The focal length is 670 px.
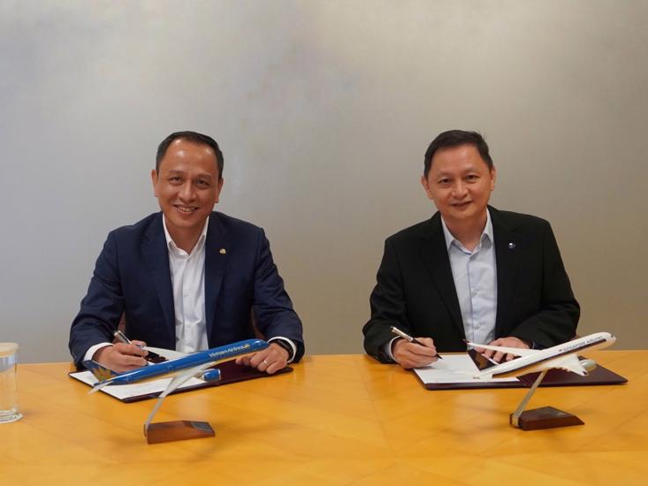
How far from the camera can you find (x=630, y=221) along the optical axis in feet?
16.3

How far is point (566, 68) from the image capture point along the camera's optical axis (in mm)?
4850

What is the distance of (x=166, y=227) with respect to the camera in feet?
10.4

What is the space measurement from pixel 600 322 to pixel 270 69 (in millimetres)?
3072

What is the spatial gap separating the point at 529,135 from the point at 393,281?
231 centimetres

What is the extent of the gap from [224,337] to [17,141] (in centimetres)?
257

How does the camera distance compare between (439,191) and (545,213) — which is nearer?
(439,191)

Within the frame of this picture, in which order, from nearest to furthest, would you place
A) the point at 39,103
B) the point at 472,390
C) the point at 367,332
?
the point at 472,390 < the point at 367,332 < the point at 39,103

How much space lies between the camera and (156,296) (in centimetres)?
302

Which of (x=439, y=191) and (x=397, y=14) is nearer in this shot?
(x=439, y=191)

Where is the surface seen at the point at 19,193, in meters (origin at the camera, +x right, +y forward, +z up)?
(-2.16, 4.74, 0.35)

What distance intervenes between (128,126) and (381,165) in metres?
1.82

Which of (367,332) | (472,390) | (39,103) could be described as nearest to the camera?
(472,390)

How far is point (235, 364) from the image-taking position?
2.57 metres

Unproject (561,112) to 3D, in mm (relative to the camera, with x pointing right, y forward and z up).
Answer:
(1729, 4870, 948)

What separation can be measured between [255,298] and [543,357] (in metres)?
1.57

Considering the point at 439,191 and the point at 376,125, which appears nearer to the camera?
the point at 439,191

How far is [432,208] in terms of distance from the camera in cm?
491

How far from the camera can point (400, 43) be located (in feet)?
15.7

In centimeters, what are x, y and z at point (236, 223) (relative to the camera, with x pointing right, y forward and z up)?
(-43, 329, 10)

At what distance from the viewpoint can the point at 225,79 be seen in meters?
4.77

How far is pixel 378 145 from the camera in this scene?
15.9 ft

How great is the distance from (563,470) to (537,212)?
357cm
